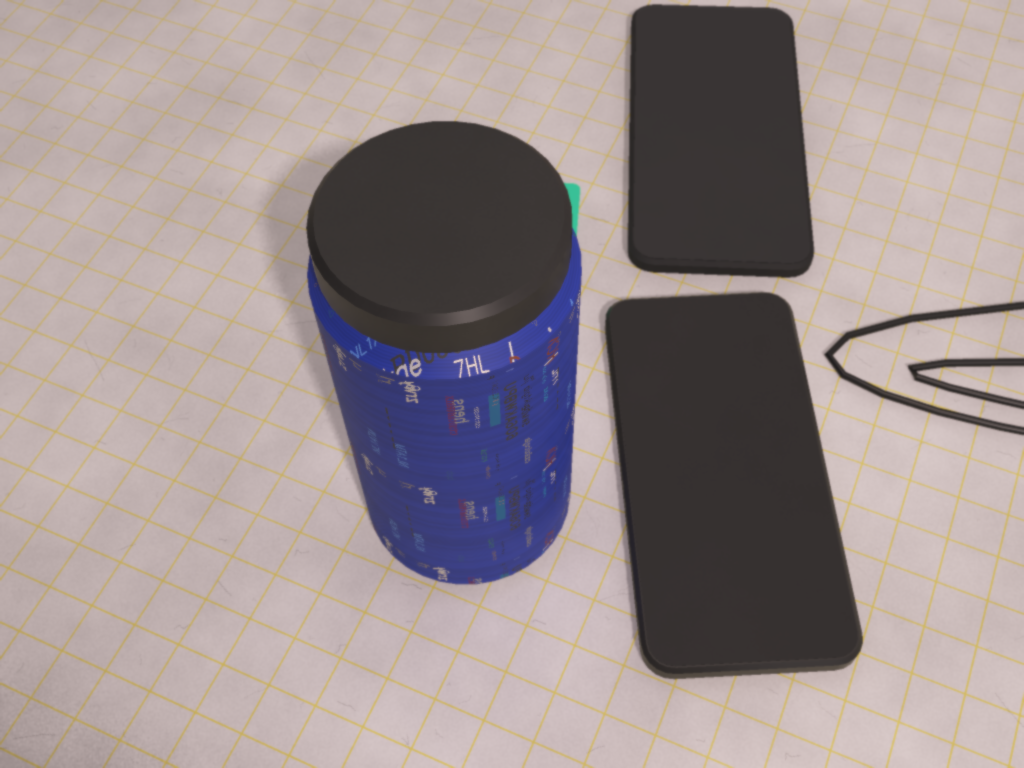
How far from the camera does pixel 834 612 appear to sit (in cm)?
37.6

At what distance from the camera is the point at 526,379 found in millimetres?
293

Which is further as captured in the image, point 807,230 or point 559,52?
point 559,52

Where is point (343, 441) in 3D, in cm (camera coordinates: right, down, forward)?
(-6.0, 2.1, 42.2)

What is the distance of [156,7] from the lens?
548mm

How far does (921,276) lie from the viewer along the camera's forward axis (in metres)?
0.457

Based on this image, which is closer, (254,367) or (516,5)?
(254,367)

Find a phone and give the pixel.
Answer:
(726, 490)

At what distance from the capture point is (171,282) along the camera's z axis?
46.2 centimetres

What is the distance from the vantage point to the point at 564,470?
36.2cm

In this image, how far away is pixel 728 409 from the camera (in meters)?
0.417

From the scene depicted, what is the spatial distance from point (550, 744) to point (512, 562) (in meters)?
0.057

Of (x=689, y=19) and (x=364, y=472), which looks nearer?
(x=364, y=472)

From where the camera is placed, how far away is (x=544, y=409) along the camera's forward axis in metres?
0.313

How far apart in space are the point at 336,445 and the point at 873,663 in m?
0.195

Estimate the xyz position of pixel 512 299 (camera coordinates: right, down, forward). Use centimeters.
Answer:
(0.0, -1.9, 26.9)

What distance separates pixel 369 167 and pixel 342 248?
0.084ft

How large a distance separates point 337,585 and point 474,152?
6.57 inches
